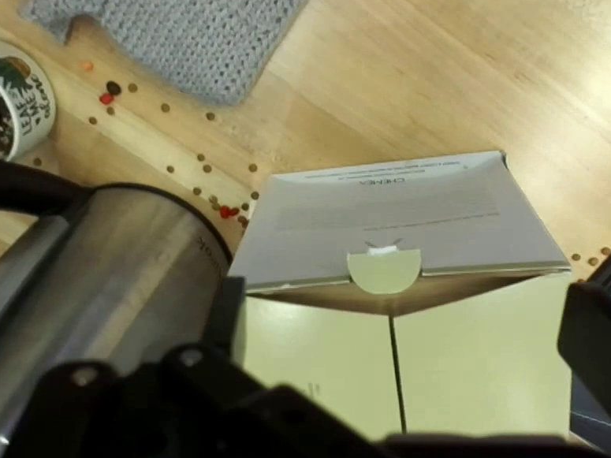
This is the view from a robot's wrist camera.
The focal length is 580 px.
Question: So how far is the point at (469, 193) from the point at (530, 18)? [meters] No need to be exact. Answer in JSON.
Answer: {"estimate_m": 0.12}

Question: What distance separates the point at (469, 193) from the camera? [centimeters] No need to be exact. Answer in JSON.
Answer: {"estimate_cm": 32}

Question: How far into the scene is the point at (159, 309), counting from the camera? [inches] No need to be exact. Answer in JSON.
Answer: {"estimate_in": 14}

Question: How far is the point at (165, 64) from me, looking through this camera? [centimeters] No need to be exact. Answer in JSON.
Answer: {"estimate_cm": 35}

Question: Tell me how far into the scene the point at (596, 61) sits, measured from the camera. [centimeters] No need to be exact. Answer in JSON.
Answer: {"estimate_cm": 35}

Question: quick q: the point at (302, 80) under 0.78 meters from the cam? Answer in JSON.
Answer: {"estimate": true}

